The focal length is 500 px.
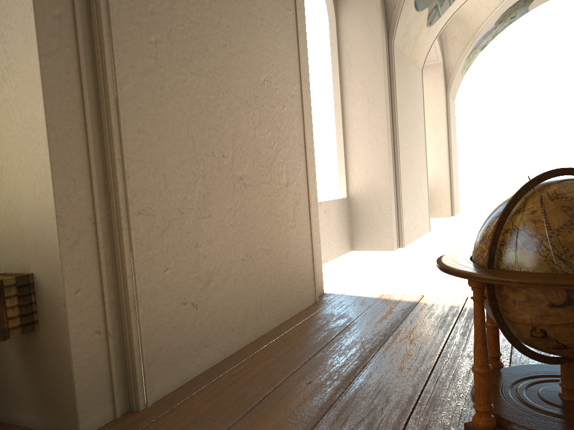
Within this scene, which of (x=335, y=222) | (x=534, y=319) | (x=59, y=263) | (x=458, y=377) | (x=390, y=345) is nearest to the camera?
(x=534, y=319)

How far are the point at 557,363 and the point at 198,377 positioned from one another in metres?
2.53

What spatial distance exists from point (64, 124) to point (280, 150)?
2731 mm

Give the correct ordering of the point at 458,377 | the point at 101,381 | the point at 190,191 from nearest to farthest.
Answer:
the point at 101,381 → the point at 458,377 → the point at 190,191

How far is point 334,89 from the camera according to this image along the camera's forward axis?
10199 mm

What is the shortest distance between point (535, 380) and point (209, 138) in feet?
9.76

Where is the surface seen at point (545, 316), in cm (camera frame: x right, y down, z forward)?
(118, 42, 226)

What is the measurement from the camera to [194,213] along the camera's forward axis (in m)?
4.00

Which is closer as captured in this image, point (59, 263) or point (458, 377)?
point (59, 263)

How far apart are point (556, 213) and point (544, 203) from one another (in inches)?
3.3

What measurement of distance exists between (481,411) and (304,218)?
12.2 ft

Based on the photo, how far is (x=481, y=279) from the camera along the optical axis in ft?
7.43

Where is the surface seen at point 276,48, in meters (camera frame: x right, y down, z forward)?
(-0.12, -1.91, 5.39)

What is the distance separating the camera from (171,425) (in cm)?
313

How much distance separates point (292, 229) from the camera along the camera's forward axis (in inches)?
222

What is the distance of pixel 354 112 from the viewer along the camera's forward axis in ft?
33.3

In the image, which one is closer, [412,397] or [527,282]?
[527,282]

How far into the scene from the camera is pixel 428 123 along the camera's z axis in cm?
1712

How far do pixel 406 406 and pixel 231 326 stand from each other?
5.90ft

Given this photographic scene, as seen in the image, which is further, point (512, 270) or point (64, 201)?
point (64, 201)

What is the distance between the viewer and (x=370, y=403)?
10.6 ft

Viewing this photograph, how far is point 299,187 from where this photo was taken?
5829 millimetres

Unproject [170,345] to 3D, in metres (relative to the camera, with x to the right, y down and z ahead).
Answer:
(-0.87, 0.89, 3.68)
